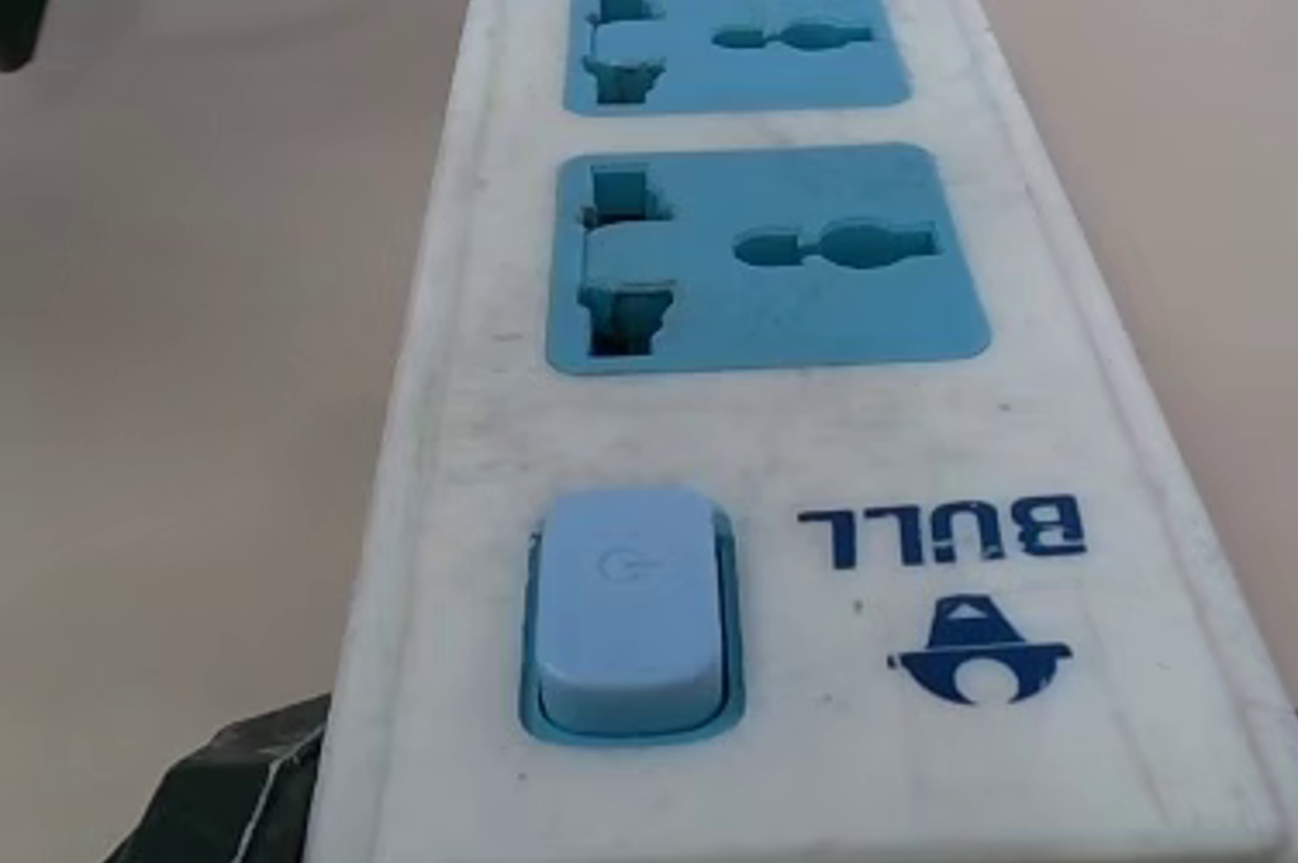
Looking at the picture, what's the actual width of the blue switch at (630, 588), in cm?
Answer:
1.0 centimeters.
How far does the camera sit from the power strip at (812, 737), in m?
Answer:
0.072 meters.
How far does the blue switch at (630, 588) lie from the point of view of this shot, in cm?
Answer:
7.5 centimeters.
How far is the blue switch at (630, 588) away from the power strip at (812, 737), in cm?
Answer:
1.3 centimeters.
